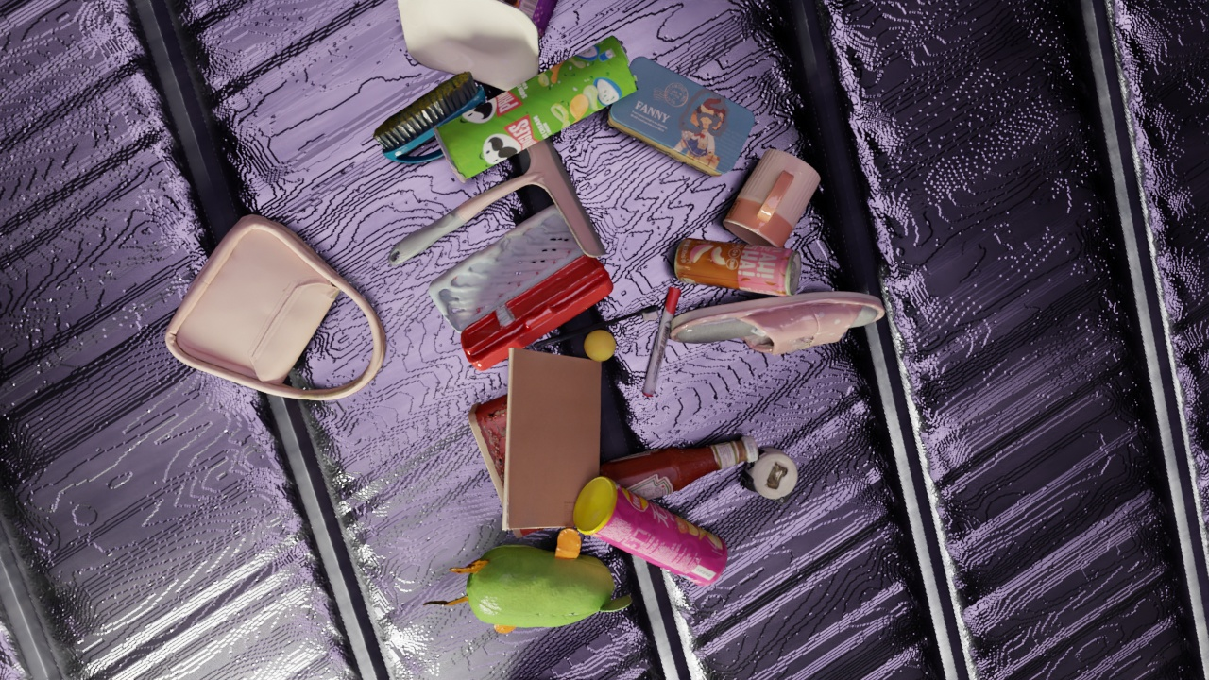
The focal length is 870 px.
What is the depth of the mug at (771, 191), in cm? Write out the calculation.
Edge pixels: (797, 157), (747, 242)
Real span parallel to the image plane ≈ 12.2 cm
Span in pixels = √((797 - 747)² + (242 - 157)²) = 99 px
Depth = focal length × real span / span in pixels = 870 × 12.2 / 99 = 107.2 cm
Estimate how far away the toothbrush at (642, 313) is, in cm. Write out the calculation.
Edge pixels: (535, 347), (660, 308)
Real span parallel to the image plane ≈ 16.3 cm
Span in pixels = √((660 - 535)² + (347 - 308)²) = 131 px
Depth = focal length × real span / span in pixels = 870 × 16.3 / 131 = 108.3 cm
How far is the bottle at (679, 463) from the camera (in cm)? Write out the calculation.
Edge pixels: (601, 475), (755, 441)
Real span parallel to the image plane ≈ 20.3 cm
Span in pixels = √((755 - 601)² + (475 - 441)²) = 158 px
Depth = focal length × real span / span in pixels = 870 × 20.3 / 158 = 111.8 cm
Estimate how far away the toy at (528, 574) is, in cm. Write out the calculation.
Edge pixels: (424, 604), (598, 559)
Real span parallel to the image plane ≈ 22.4 cm
Span in pixels = √((598 - 424)² + (604 - 559)²) = 180 px
Depth = focal length × real span / span in pixels = 870 × 22.4 / 180 = 108.3 cm
